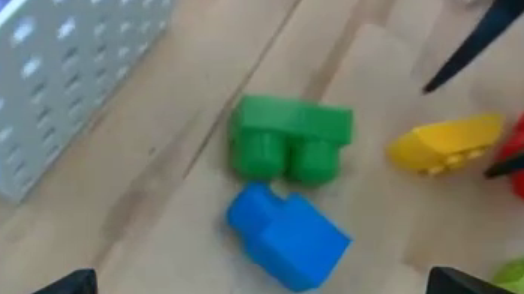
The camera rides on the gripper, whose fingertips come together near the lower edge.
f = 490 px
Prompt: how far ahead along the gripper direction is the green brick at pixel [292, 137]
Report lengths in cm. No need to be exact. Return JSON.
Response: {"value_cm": 16}

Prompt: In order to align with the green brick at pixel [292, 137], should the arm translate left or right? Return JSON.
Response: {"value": "right"}

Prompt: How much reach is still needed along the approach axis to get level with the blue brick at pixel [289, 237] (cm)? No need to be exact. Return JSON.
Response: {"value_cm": 12}

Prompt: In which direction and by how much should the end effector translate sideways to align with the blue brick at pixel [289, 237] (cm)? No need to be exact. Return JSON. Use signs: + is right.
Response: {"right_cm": 2}

